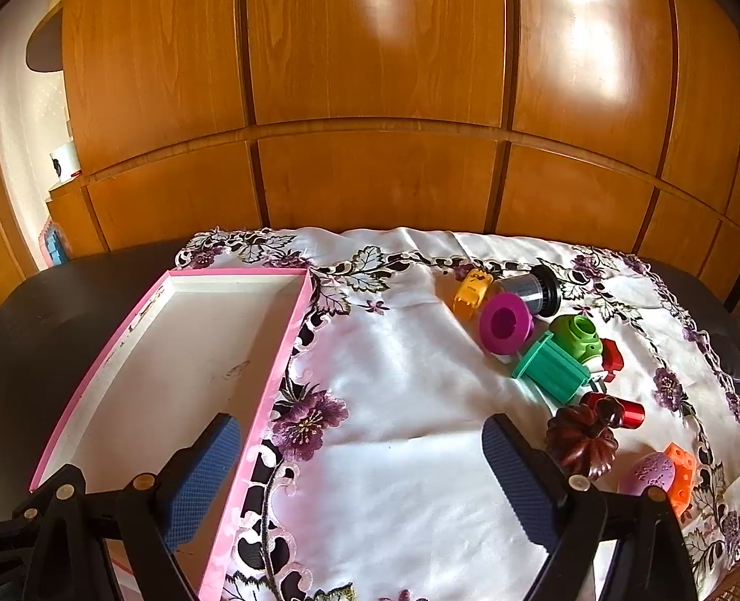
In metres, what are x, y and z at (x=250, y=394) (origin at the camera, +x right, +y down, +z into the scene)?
(-0.094, 0.073, 0.229)

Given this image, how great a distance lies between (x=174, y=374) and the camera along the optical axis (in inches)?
9.48

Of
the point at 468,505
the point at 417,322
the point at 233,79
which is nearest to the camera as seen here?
the point at 468,505

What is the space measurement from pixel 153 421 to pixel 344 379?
16.6 cm

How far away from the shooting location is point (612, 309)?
1.069 feet

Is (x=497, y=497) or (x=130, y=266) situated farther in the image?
(x=130, y=266)

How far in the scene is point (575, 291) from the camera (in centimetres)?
35.9

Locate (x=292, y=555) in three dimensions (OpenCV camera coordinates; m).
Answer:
(-0.046, 0.150, 0.139)

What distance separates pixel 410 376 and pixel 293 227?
355mm

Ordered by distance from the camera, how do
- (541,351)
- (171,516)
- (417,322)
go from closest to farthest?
(171,516)
(541,351)
(417,322)

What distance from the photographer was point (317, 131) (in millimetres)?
414

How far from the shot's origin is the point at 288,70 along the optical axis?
0.35 m

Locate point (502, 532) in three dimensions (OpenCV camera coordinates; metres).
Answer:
(0.085, 0.143, 0.147)

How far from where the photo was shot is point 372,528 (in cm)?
15.4

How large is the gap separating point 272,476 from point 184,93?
515 mm

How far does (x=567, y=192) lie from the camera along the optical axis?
459mm

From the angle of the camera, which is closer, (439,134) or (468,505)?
(468,505)

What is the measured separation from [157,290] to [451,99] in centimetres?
46.1

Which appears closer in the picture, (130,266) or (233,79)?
(233,79)

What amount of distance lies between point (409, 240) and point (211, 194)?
0.33 metres

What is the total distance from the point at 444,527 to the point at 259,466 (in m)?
0.13

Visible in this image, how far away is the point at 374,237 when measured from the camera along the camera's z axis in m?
0.43

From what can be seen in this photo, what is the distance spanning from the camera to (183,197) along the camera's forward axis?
457 millimetres
